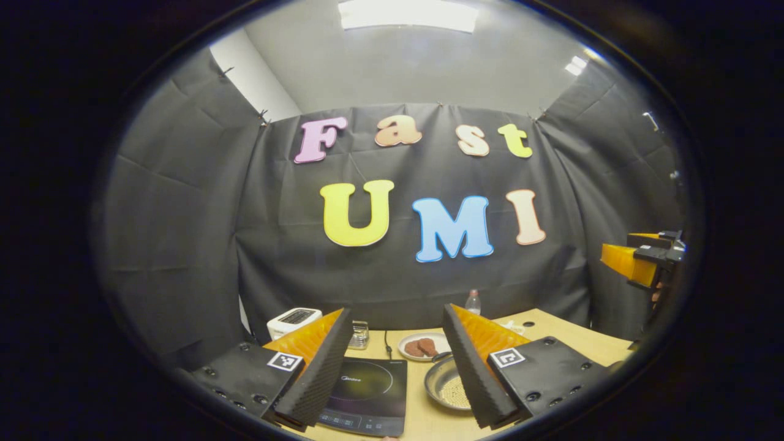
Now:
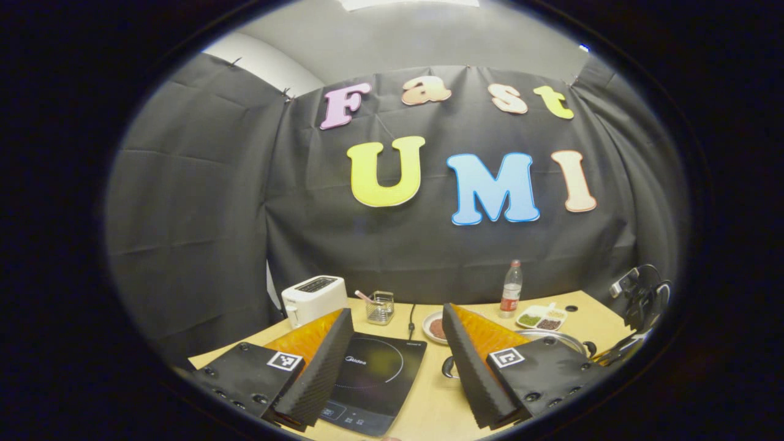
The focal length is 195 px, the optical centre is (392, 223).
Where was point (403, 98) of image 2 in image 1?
[376, 138]
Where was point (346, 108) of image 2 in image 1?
[322, 143]
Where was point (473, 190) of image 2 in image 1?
[435, 231]
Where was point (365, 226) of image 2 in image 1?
[336, 263]
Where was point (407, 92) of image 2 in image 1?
[381, 131]
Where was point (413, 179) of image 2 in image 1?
[382, 222]
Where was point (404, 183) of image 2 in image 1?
[374, 225]
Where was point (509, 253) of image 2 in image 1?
[468, 283]
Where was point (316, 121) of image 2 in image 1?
[290, 153]
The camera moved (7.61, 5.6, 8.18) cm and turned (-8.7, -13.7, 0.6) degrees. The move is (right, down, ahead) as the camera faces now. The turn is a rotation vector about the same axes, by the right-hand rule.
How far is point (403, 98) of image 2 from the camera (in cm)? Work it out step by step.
In image 1: (376, 138)
Lens distortion: too large to triangulate
Depth ≈ 82.8 cm
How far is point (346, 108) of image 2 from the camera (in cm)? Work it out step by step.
In image 1: (322, 143)
Lens distortion: too large to triangulate
Depth ≈ 91.5 cm
